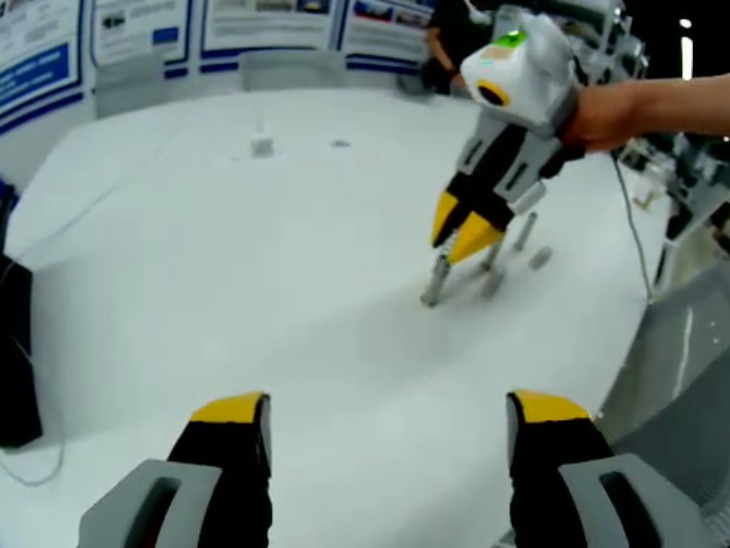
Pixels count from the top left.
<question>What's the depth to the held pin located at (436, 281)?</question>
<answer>about 280 mm</answer>
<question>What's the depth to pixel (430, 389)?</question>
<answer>about 236 mm</answer>
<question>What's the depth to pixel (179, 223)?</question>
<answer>about 340 mm</answer>
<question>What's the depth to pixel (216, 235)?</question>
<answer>about 335 mm</answer>
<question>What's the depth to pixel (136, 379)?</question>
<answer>about 195 mm</answer>
